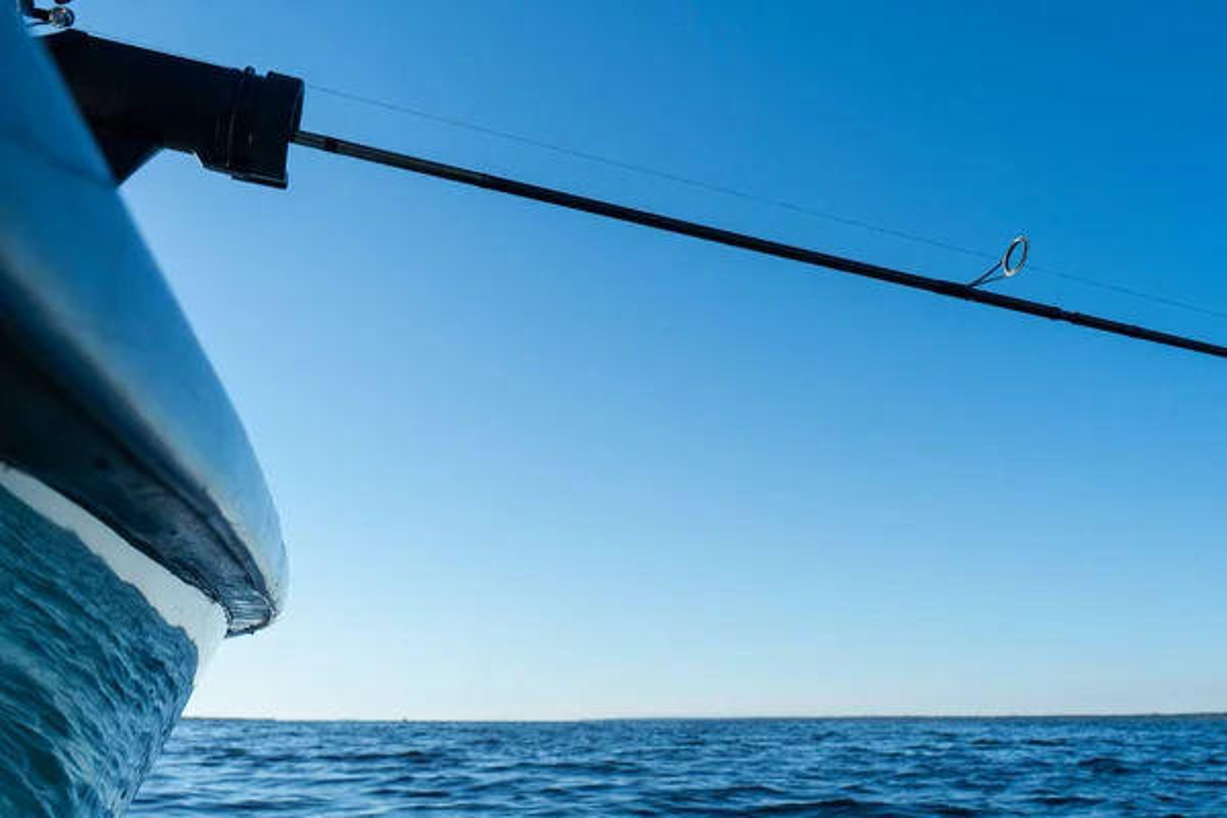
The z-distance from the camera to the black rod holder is 0.565 metres.
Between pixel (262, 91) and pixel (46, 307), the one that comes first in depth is pixel (46, 307).
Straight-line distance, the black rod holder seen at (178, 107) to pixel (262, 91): 0.053 metres.
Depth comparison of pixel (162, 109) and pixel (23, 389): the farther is pixel (162, 109).
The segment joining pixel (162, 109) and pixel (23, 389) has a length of 0.302 metres.
